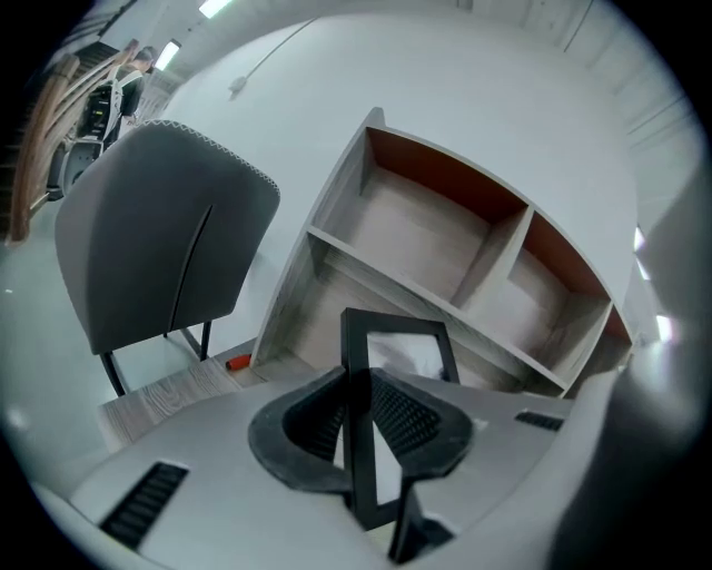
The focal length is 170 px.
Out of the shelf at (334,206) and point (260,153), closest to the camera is the shelf at (334,206).
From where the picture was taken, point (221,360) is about 29.9 centimeters away.
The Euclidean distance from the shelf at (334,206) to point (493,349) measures 46.4 centimeters.
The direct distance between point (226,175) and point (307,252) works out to 18.7 centimeters.
